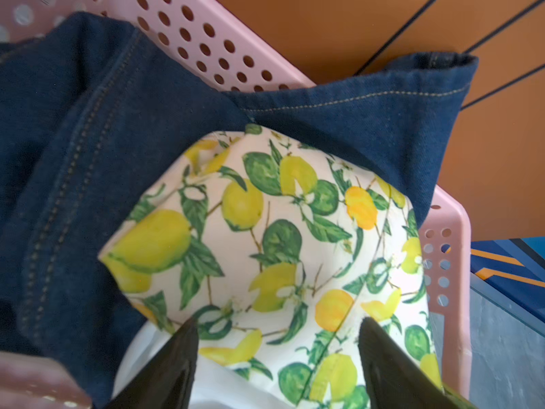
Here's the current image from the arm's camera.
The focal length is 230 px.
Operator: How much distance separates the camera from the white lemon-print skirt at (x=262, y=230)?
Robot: Its depth is about 10.3 cm.
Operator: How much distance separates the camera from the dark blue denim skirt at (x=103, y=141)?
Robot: Its depth is about 10.1 cm.
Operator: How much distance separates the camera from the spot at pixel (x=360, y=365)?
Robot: Its depth is about 11.7 cm.
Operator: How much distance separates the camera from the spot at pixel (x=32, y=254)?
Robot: Its depth is about 8.6 cm.
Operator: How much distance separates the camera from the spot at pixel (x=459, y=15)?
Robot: Its depth is about 11.9 cm.
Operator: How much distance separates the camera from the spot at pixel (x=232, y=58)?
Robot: Its depth is about 15.8 cm.
